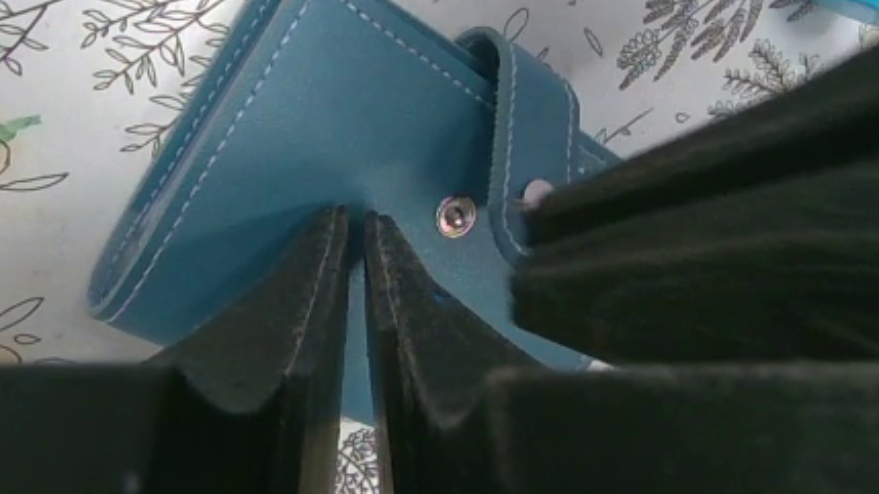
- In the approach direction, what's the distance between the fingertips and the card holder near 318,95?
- 15 mm
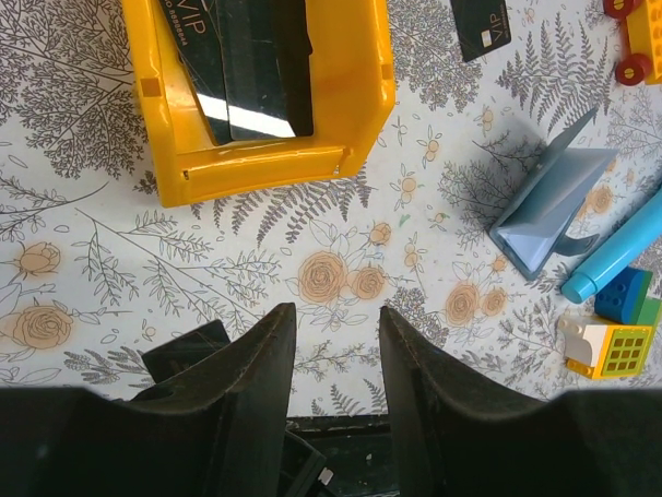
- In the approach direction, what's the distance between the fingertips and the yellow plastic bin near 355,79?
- 142 mm
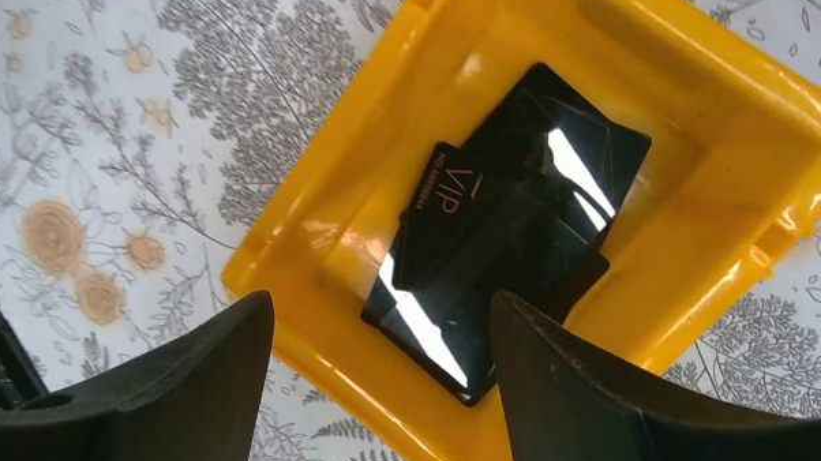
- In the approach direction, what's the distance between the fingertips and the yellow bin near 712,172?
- 56 mm
